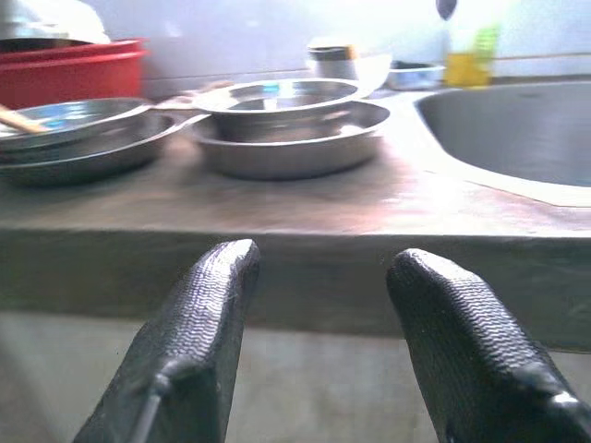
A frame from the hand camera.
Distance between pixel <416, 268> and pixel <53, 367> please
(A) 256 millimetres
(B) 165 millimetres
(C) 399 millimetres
C
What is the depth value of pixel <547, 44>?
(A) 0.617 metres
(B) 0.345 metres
A
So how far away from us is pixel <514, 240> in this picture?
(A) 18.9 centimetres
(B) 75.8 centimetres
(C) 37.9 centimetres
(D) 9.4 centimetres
A
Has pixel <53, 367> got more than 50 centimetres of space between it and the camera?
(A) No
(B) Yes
A
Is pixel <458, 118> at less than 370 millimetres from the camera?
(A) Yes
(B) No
B
